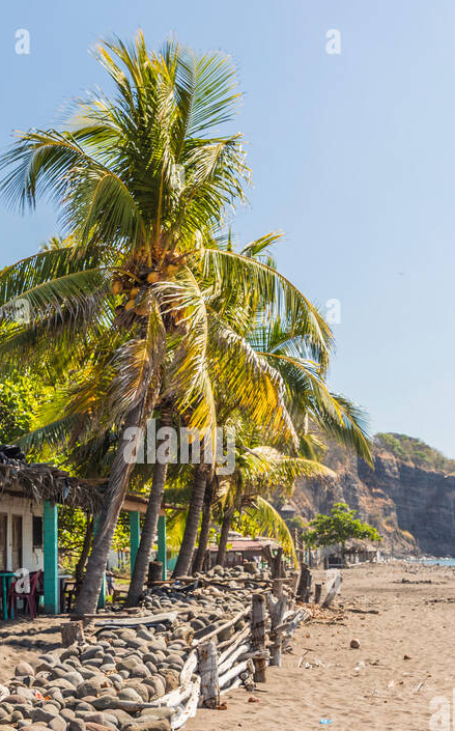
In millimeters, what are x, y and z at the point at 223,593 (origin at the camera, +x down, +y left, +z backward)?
(4683, 73, -16186)

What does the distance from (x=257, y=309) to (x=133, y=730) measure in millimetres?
9357

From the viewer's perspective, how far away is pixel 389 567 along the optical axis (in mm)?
71881

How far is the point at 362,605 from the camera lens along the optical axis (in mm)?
29905

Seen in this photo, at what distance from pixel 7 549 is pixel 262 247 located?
335 inches

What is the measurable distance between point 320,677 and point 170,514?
16.2m

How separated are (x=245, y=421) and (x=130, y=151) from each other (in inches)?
355

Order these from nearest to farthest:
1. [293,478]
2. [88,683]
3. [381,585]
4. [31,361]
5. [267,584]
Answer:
[88,683] → [31,361] → [267,584] → [293,478] → [381,585]

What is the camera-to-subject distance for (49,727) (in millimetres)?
6806

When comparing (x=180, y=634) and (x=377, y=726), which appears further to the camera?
(x=180, y=634)

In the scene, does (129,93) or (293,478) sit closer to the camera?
(129,93)

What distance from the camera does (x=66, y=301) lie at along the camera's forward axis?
12084mm

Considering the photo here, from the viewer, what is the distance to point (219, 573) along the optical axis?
21094 millimetres

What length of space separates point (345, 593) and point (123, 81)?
31259mm

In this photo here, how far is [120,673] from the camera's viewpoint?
8902 millimetres

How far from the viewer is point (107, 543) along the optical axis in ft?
40.0

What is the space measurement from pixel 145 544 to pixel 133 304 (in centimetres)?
436

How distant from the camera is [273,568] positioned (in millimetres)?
21080

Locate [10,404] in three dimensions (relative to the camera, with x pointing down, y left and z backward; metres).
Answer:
(0.98, 5.40, -19.96)

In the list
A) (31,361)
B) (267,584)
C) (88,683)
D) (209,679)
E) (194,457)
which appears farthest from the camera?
(267,584)

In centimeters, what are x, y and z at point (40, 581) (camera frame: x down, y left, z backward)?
(462, 402, -1675)

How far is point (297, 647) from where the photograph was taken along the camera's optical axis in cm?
1669

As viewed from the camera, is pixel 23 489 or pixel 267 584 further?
pixel 267 584
